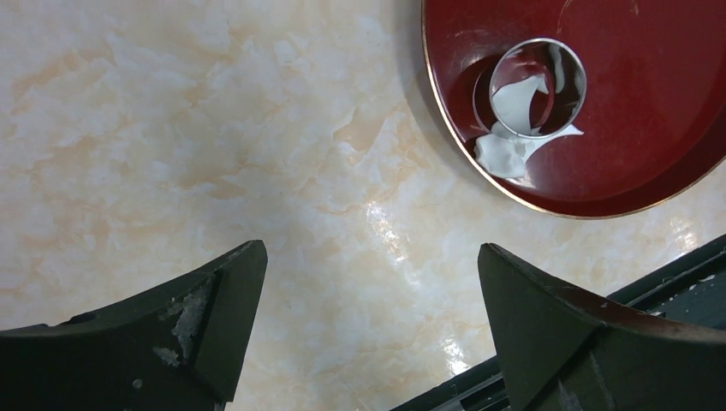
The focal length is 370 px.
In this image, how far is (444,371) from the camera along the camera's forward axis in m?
0.345

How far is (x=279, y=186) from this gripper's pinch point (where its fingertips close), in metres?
0.160

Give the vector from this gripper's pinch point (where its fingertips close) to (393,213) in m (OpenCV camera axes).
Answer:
(0.020, -0.013, 0.157)

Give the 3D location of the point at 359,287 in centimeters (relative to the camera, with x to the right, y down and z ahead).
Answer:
(-0.9, 7.0, 31.6)

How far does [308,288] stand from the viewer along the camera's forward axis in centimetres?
31.0

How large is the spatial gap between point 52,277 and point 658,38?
518 mm

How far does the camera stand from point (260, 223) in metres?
0.293

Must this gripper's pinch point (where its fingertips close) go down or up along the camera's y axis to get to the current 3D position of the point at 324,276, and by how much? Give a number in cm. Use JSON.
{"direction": "down", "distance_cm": 4.0}

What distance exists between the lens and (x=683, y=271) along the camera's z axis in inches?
14.05

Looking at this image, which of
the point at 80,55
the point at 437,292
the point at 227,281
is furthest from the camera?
the point at 437,292

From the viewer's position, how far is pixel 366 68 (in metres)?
0.279

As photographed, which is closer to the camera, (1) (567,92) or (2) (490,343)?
(1) (567,92)

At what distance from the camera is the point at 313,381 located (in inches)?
12.96

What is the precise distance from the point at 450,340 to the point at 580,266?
0.138 m

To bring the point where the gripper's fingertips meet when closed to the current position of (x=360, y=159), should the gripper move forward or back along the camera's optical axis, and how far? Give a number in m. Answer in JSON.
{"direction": "forward", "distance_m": 0.144}

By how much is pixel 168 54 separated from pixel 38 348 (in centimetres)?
26.5

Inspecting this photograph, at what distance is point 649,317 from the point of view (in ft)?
0.255

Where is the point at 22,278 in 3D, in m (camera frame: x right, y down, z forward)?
(-0.264, 0.056, 0.279)

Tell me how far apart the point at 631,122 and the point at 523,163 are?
0.108 metres

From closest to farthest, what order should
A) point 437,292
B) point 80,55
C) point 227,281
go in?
1. point 227,281
2. point 80,55
3. point 437,292

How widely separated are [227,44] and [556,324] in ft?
0.890

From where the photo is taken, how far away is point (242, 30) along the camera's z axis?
10.36 inches

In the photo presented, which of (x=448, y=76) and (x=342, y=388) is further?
(x=342, y=388)

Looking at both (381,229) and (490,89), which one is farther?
(381,229)

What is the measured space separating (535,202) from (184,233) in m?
0.280

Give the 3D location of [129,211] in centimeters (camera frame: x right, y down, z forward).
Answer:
(-18.2, 0.4, 27.9)

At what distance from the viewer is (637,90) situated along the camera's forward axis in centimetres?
30.5
